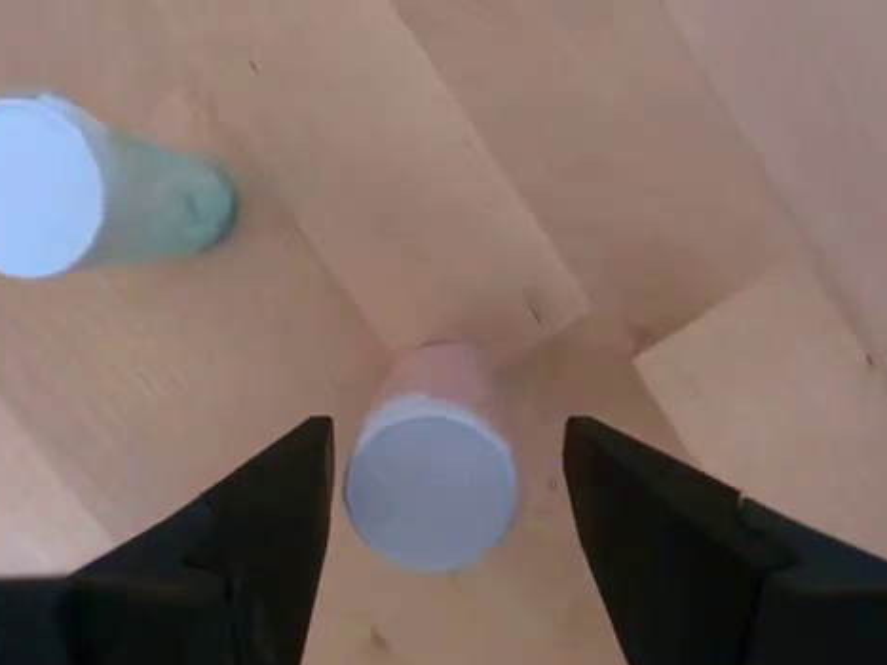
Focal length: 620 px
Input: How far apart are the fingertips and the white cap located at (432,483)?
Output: 23 mm.
